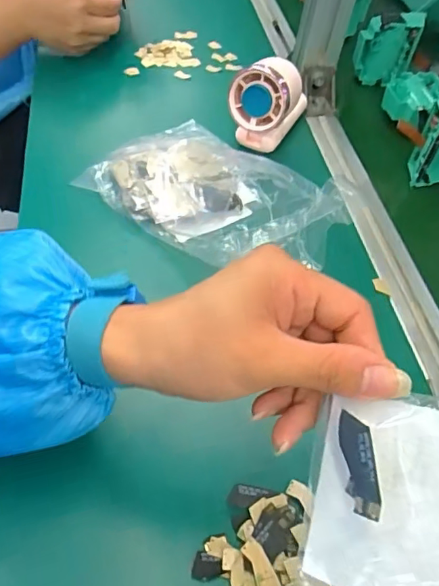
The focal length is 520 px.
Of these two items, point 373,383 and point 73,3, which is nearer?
point 373,383

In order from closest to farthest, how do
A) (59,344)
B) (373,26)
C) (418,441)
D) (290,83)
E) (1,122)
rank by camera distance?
(418,441), (59,344), (290,83), (373,26), (1,122)

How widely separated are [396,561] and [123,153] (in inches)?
16.18

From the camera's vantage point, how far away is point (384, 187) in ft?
1.860

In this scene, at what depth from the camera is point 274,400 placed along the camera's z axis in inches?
9.51

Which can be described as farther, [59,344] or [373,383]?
[59,344]

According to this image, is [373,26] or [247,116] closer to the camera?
[247,116]

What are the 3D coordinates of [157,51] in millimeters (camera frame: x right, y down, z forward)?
(-77, -297, 644)

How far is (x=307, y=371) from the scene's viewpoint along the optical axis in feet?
0.697

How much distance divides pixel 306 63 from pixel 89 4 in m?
0.248

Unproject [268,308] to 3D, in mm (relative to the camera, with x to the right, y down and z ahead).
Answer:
(20, 7, 218)

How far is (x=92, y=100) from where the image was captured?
24.10 inches

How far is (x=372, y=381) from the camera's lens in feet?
0.698

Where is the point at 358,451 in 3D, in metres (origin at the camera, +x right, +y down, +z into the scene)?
(0.055, 0.063, 0.208)

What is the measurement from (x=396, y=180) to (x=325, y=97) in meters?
0.137

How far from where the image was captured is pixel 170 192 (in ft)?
1.535

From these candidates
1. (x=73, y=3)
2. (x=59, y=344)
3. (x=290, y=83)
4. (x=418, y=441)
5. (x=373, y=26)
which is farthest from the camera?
(x=373, y=26)

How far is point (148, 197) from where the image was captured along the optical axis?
0.459 metres

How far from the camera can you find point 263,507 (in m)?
0.305

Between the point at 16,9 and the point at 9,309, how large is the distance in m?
0.462

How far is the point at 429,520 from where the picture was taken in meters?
0.199

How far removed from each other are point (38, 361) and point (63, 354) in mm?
13

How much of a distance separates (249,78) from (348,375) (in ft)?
1.171
